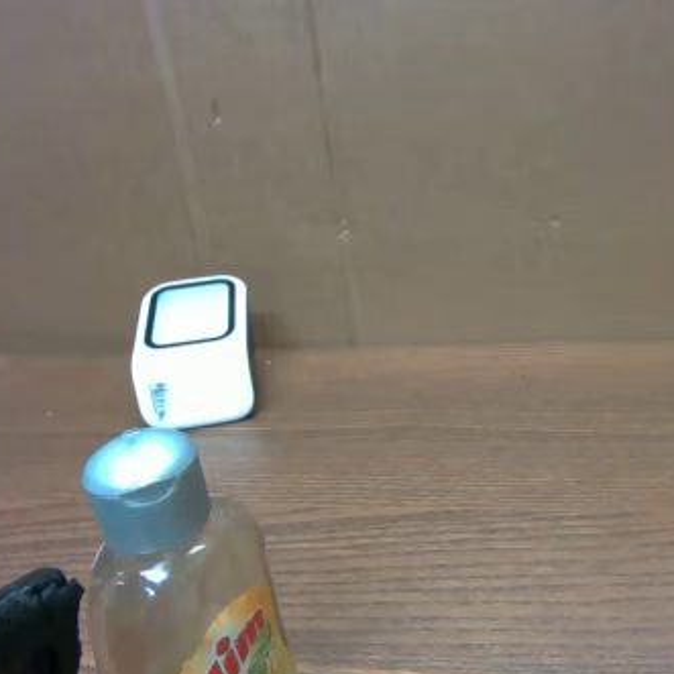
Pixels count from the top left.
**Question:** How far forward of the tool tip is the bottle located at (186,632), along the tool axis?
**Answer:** 0.069 m

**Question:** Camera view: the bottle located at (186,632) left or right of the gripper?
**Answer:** left

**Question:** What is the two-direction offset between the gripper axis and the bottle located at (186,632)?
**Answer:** left: 0.070 m / down: 0.079 m

